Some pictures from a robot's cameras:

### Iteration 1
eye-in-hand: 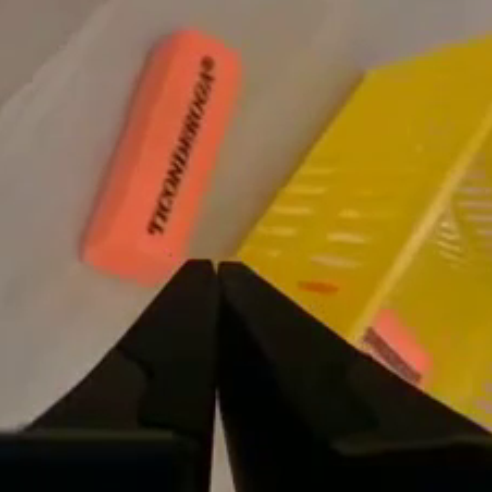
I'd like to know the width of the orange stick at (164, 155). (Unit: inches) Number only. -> 1
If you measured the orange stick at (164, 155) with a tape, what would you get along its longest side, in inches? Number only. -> 2

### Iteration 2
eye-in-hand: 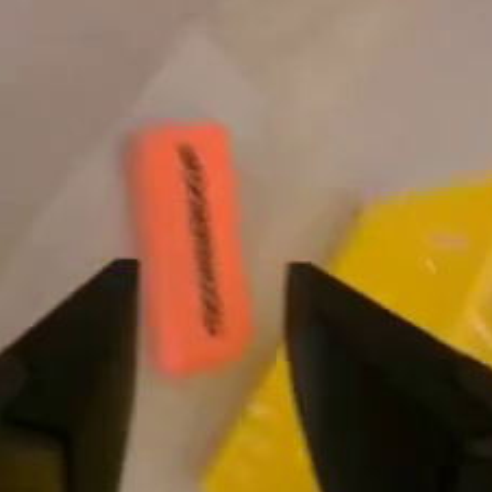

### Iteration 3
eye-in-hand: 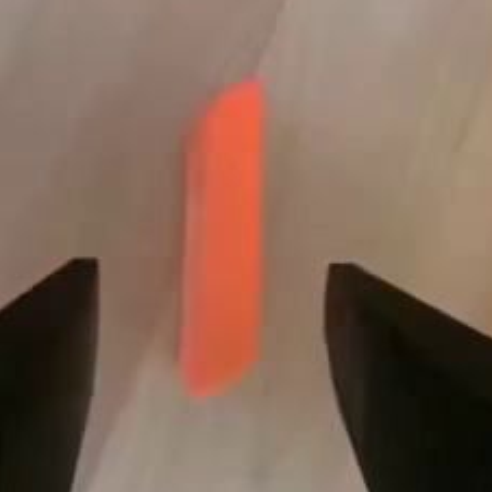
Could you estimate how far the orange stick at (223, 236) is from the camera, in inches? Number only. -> 5
